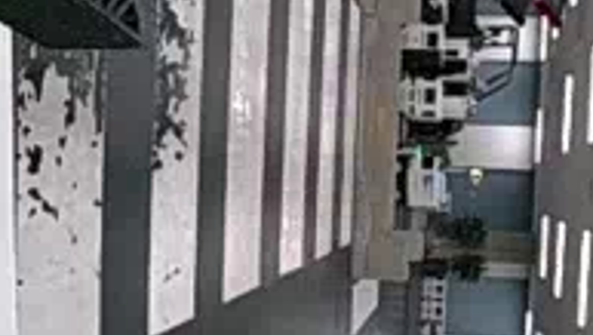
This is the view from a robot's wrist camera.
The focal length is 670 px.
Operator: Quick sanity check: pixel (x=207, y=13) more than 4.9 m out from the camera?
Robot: no
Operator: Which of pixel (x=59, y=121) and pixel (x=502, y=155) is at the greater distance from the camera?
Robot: pixel (x=502, y=155)
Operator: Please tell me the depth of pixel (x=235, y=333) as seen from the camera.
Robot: 3.38 m
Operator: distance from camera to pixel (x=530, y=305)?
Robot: 12.82 m
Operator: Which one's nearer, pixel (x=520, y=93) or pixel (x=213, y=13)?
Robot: pixel (x=213, y=13)
